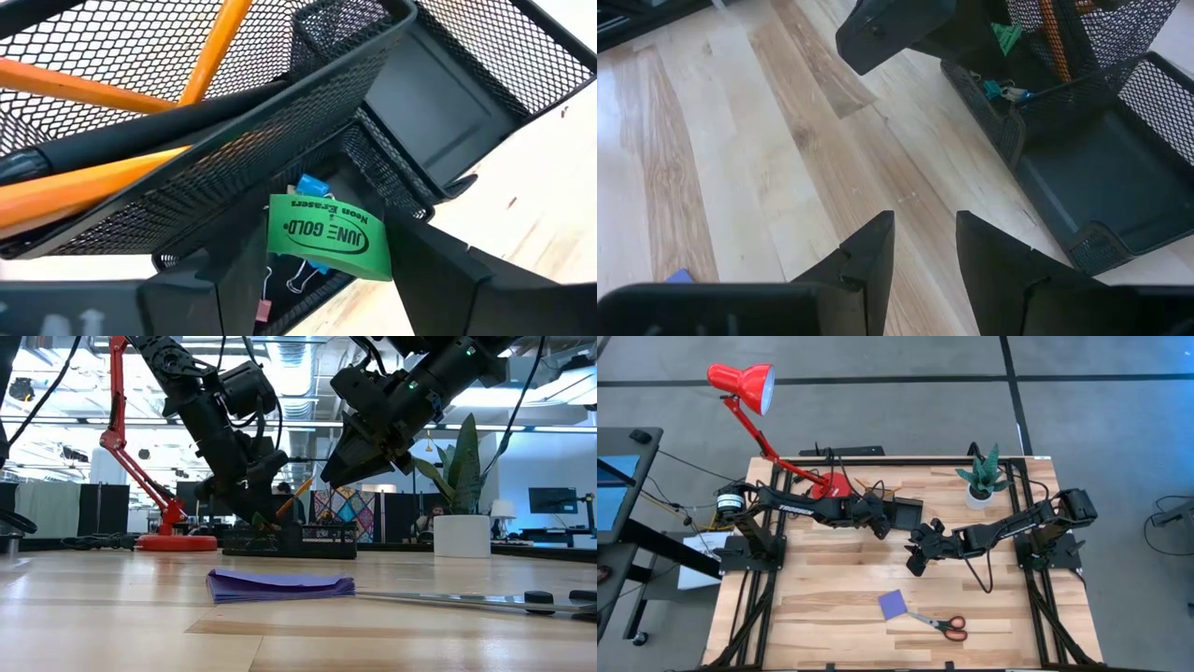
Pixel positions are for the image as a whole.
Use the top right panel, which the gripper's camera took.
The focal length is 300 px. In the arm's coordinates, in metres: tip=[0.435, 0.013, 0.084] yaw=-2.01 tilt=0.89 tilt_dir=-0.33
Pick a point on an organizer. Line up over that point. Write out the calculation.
Organizer: pixel (1082, 187)
Spot straight below the gripper: (934, 276)
Offset right in the picture ≈ 0.105 m
Offset up in the picture ≈ 0.056 m
Picture right, in the arm's axes = (cos(yaw), sin(yaw)) = (cos(-2.01), sin(-2.01)) = (-0.425, -0.905)
Picture up, in the arm's axes = (-sin(yaw), cos(yaw)) = (0.905, -0.425)
Move = offset right × picture right + offset up × picture up = 0.105 × (-0.425, -0.905) + 0.056 × (0.905, -0.425) = (0.006, -0.119) m
New position = tip + move = (0.435, 0.013) + (0.006, -0.119) = (0.441, -0.106) m
Length of the move = √(0.006² + (-0.119)²) = 0.119 m
Lined up before moving (within 0.02 m)? 0.119 ≥ 0.02, so no
